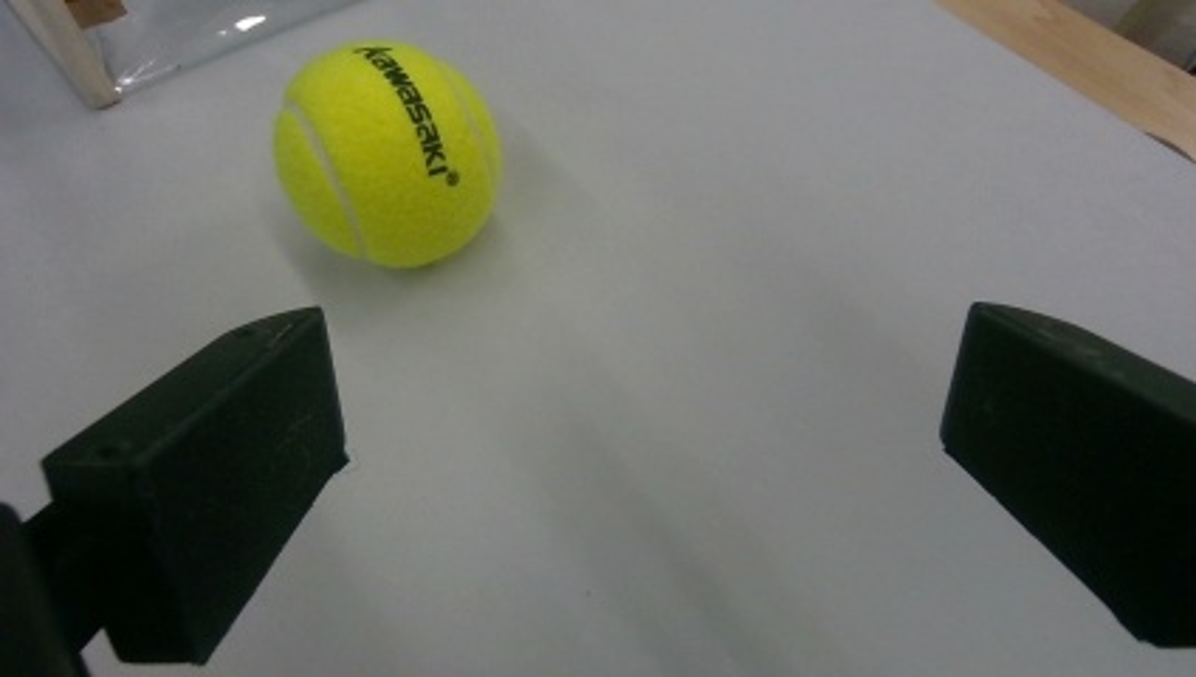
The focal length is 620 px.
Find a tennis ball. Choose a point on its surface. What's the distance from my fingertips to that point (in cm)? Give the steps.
Where the fingertips would meet: pixel (645, 373), depth ≈ 11.2 cm
Tennis ball: pixel (387, 153), depth ≈ 16.2 cm
Forward = object depth - fingertip depth = 16.2 - 11.2 = 5.0 cm
Right of the fingertips ≈ -6.4 cm
Down from the fingertips ≈ -5.5 cm
Straight-line distance = sqrt(forward^2 + right^2 + down^2) = sqrt(5.0^2 + (-6.4)^2 + (-5.5)^2) = 9.8 cm
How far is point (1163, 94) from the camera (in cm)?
28.9
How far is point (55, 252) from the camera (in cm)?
20.8
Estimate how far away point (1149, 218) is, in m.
0.24
